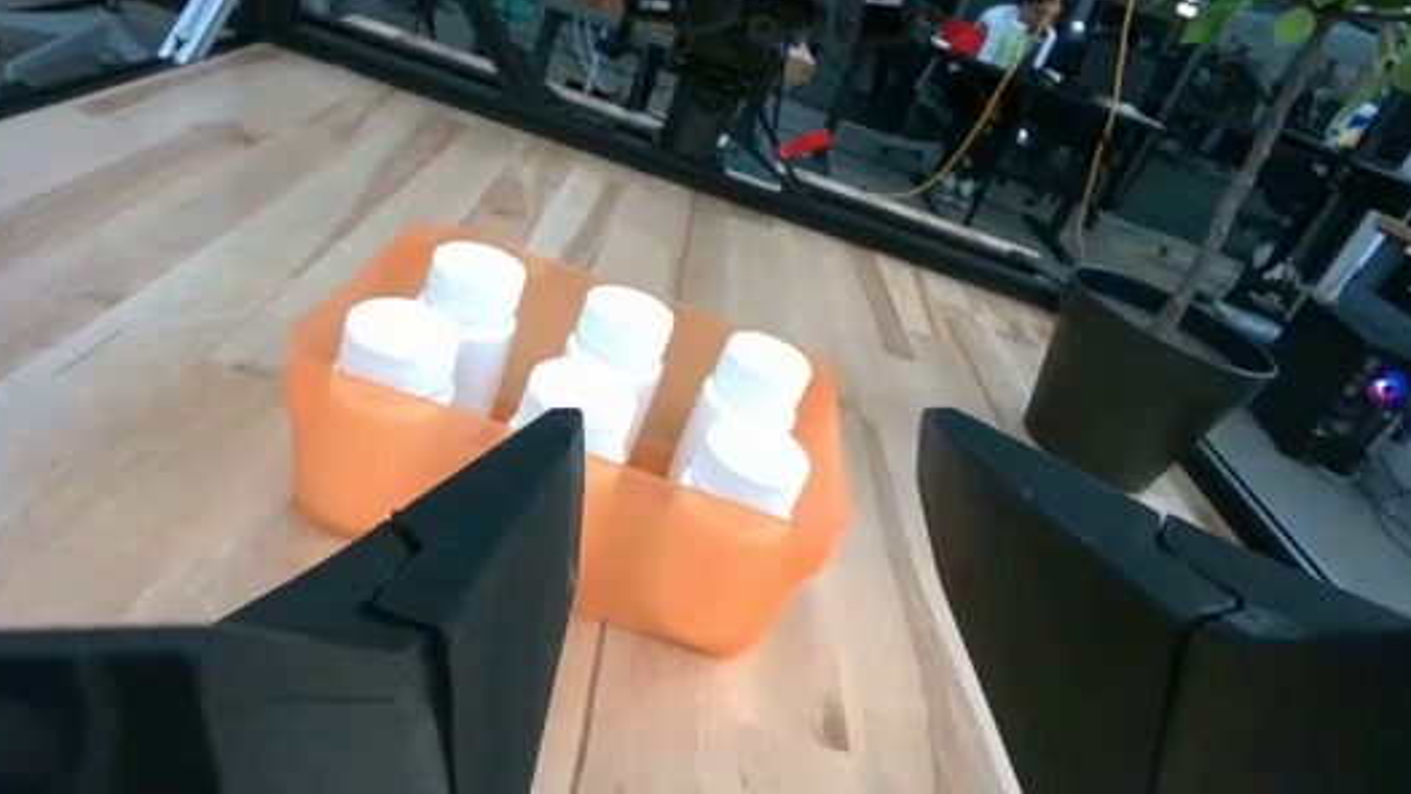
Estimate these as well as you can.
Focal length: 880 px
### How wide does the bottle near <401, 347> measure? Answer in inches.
1.4

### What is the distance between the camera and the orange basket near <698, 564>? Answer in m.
0.271

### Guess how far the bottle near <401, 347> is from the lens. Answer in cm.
26.0

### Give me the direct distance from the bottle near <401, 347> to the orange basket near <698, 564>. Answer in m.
0.112

